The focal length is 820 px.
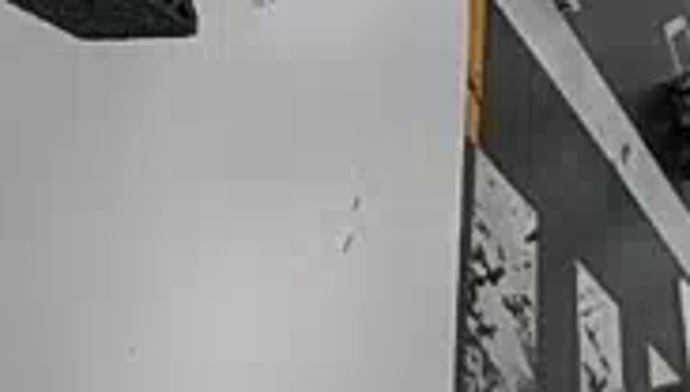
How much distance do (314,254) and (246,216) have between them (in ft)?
0.197

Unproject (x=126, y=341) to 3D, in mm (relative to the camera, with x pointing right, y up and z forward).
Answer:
(-104, -72, 419)

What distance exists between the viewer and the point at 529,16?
343.1 cm

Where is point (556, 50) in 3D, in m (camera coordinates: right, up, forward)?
(0.936, 0.643, 3.578)

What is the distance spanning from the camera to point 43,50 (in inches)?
17.51

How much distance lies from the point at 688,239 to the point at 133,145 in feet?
14.879

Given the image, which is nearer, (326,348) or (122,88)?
(122,88)

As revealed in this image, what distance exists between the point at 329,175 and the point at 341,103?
71mm

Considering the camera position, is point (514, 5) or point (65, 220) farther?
point (514, 5)

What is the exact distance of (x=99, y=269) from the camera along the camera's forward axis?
423mm

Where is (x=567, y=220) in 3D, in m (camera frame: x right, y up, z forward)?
(0.849, -0.091, 3.041)

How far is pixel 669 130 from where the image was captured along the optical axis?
5063 mm

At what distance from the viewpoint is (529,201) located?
110.07 inches

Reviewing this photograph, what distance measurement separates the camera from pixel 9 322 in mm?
378

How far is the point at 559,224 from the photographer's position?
2948 millimetres

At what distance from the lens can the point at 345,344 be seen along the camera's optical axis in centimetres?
55.0

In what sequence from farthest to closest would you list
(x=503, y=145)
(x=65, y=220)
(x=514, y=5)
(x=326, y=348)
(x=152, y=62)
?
(x=514, y=5), (x=503, y=145), (x=326, y=348), (x=152, y=62), (x=65, y=220)

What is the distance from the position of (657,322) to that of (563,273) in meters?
1.040

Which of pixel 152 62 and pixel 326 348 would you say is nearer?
pixel 152 62

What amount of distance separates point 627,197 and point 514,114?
117.6cm

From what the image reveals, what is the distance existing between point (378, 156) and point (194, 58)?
0.183 m

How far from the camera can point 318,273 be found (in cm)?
55.4

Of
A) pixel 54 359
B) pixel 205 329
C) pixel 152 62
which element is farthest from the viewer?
pixel 152 62
